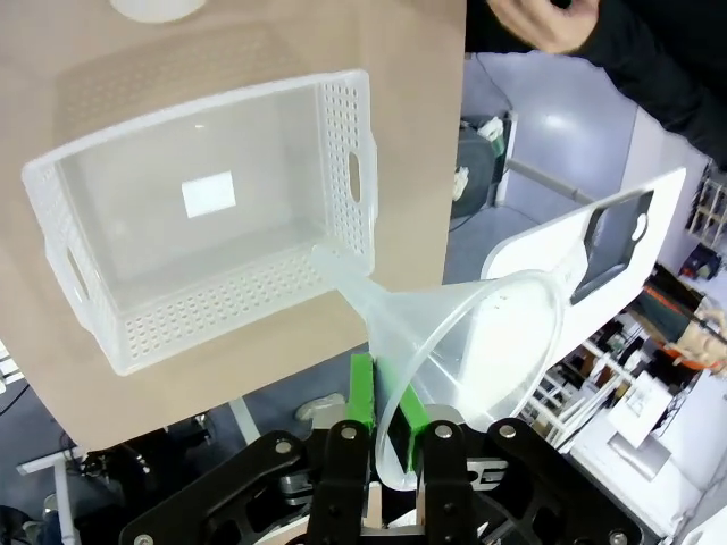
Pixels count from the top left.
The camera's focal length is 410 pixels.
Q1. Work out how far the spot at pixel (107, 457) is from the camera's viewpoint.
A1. 1.29 m.

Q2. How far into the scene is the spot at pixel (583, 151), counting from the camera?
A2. 2.20 m.

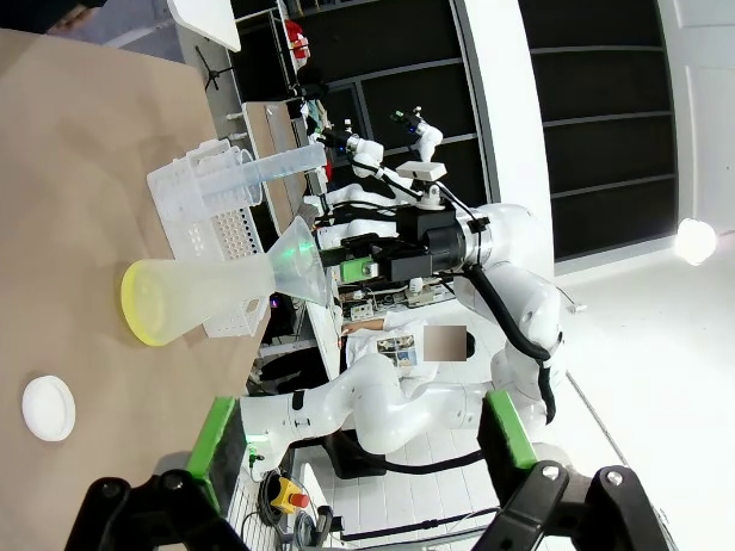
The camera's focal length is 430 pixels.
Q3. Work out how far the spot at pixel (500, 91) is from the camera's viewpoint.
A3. 4.06 m.

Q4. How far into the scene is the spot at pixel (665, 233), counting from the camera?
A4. 5.08 m.

